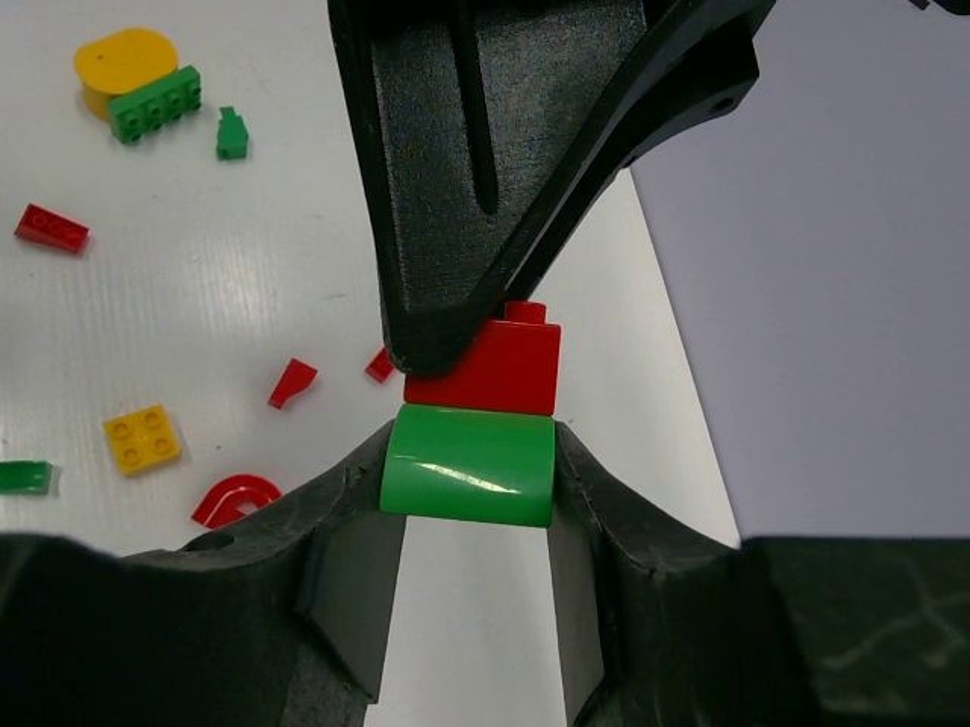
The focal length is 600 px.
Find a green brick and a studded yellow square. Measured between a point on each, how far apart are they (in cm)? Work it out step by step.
Green brick: pixel (459, 462), depth ≈ 11.4 cm
Studded yellow square: pixel (143, 439), depth ≈ 33.7 cm
Gap in the image plane ≈ 19.7 cm
Depth gap = 33.7 - 11.4 = 22.3 cm
Straight-line distance = √(gap in the image plane² + depth gap²) = √(19.7² + 22.3²) = 29.8 cm
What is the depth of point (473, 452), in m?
0.115
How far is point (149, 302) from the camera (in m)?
0.375
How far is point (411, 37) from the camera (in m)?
0.116
